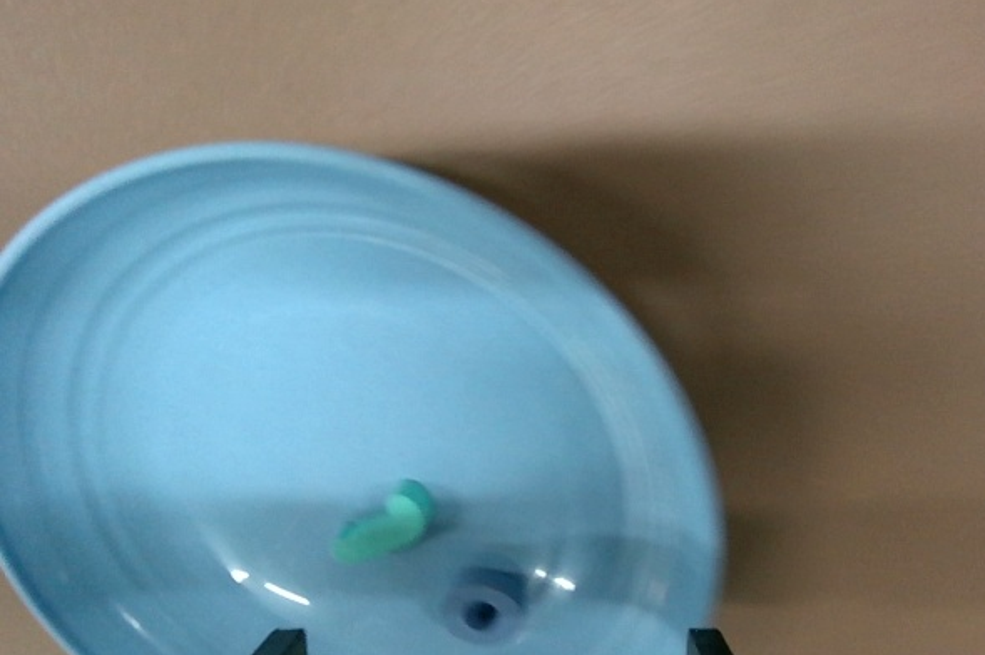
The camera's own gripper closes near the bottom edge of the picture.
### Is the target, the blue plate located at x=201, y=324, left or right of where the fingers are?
left

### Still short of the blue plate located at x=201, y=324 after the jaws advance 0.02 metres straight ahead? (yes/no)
no

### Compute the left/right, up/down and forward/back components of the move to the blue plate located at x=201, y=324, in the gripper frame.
0.077 metres left, 0.081 metres up, 0.009 metres forward

